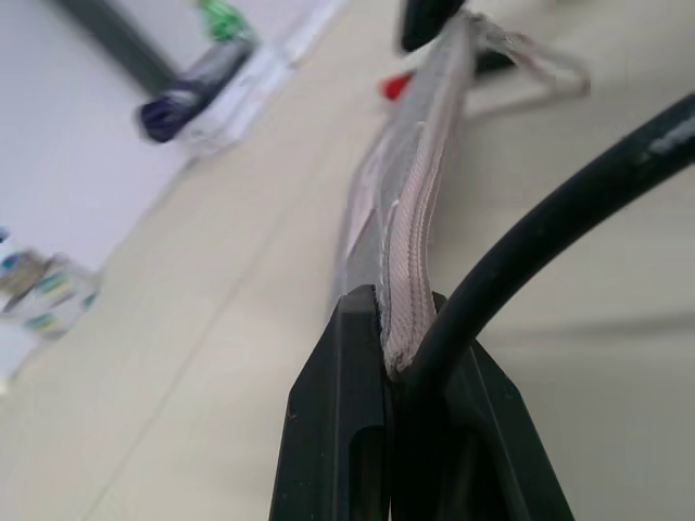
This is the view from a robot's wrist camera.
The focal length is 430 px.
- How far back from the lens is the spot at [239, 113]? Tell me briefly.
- It's about 55.1cm away.
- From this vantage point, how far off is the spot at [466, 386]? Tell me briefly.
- The depth is 6.3cm.
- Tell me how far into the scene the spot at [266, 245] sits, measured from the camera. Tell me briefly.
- 32.8cm or so.
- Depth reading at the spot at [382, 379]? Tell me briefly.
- 6.5cm or so.
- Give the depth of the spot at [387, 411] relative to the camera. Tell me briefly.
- 6.1cm from the camera.
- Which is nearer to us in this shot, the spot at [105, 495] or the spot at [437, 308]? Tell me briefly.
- The spot at [437, 308], it seems.
